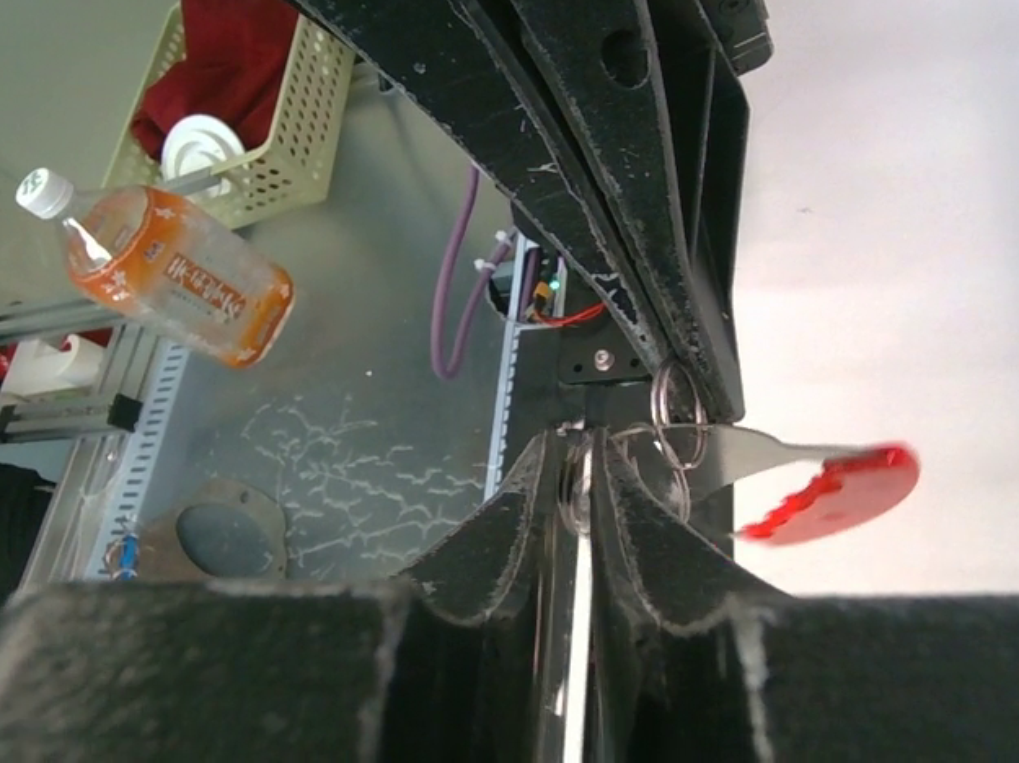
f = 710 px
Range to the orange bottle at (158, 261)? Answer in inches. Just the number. 19.7
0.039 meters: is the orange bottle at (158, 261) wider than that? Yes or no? Yes.
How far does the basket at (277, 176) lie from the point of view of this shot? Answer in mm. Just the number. 623
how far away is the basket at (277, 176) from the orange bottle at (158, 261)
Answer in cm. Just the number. 15.8
